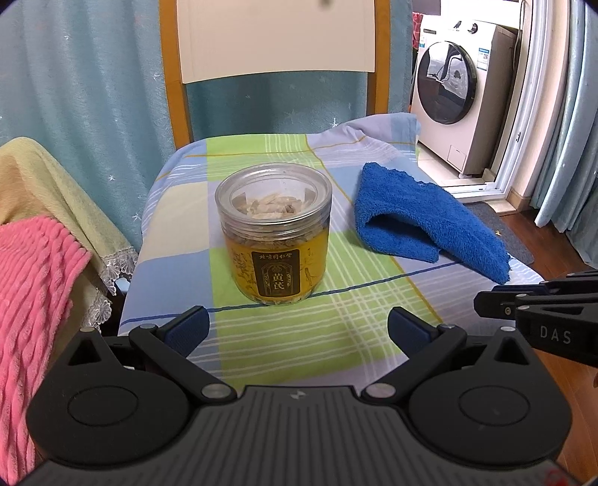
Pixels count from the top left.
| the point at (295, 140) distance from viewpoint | 45 cm. |
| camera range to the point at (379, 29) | 34 cm. |
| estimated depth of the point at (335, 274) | 25 cm. |
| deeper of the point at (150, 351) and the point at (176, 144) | The point at (176, 144). |
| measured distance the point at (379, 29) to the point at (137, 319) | 51 cm. |
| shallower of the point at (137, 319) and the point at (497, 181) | The point at (137, 319). |
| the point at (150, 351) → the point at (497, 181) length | 148 cm. |
